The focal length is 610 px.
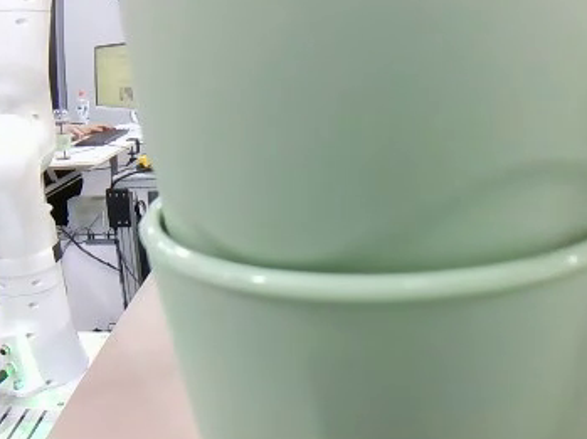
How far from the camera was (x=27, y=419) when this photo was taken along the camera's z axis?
765mm

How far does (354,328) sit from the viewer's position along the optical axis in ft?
0.20

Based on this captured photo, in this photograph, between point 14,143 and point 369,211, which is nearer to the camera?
point 369,211

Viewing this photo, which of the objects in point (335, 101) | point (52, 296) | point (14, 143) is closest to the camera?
point (335, 101)

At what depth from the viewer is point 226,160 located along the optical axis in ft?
0.20

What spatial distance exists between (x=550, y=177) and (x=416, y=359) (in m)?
0.02

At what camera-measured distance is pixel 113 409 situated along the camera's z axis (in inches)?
22.10

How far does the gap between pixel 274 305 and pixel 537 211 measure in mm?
29

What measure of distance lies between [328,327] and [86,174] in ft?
8.92

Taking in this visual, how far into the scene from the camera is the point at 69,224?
8.655 ft

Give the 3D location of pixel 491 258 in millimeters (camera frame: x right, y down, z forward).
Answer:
(20, 4, 59)

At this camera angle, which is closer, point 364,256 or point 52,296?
point 364,256

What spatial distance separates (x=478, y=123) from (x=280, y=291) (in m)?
0.03

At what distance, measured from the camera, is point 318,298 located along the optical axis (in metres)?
0.06

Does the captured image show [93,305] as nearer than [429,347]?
No

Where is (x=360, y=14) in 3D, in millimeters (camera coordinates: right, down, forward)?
(6, -18, 51)

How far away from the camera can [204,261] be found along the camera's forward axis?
0.07 m

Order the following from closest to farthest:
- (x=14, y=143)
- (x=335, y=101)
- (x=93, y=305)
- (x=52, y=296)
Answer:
(x=335, y=101), (x=14, y=143), (x=52, y=296), (x=93, y=305)

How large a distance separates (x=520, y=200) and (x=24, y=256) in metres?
0.84

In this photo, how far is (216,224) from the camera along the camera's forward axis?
0.216 feet

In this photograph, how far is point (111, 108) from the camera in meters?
3.24

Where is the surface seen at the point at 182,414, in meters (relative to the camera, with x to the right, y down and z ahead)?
(-0.109, 0.184, 0.551)
